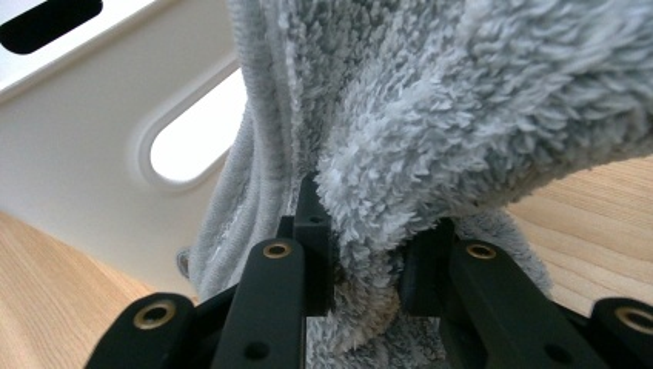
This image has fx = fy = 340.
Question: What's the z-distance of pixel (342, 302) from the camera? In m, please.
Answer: 0.087 m, roughly.

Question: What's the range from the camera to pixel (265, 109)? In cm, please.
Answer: It's about 8.4 cm away.

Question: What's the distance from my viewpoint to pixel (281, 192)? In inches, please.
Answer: The camera is 3.9 in from pixel (281, 192).

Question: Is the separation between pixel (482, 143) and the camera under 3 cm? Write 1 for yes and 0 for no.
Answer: 0

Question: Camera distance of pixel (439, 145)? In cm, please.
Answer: Its depth is about 6.5 cm.

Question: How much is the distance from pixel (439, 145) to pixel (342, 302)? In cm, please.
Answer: approx 4.7 cm

